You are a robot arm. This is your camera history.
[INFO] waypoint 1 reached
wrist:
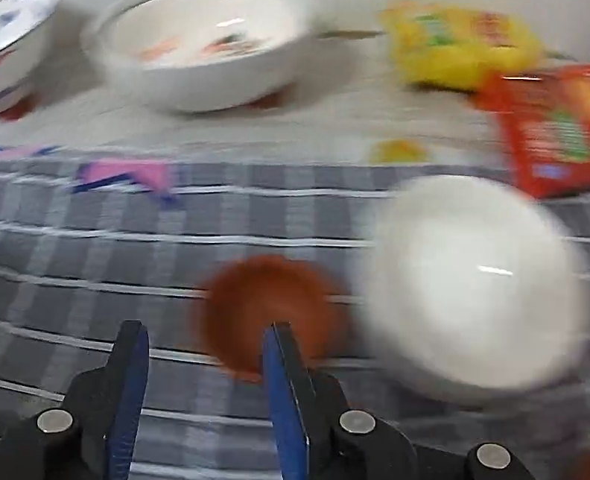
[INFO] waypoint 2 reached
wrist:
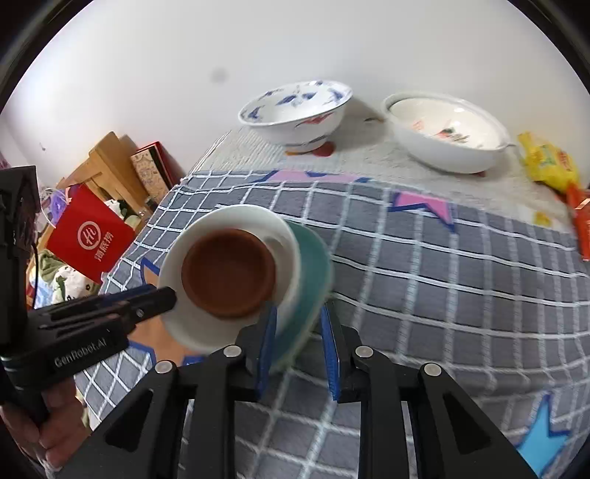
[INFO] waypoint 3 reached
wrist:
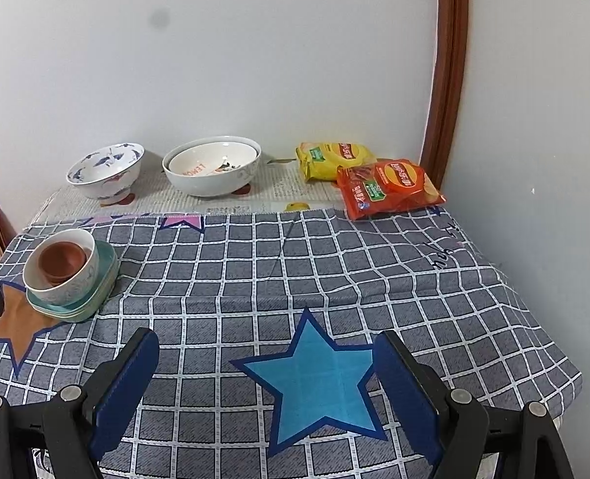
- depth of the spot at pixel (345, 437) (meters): 0.240
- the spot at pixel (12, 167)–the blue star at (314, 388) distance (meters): 0.904
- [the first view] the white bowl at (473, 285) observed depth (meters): 0.246
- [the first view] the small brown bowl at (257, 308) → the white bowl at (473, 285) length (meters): 0.122
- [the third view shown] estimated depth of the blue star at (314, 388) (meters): 0.282
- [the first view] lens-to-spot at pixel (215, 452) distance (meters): 0.195
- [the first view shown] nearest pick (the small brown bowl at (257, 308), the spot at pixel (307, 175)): small brown bowl at (257, 308)
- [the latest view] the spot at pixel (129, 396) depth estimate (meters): 0.075
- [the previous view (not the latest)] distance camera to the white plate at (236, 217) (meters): 0.183
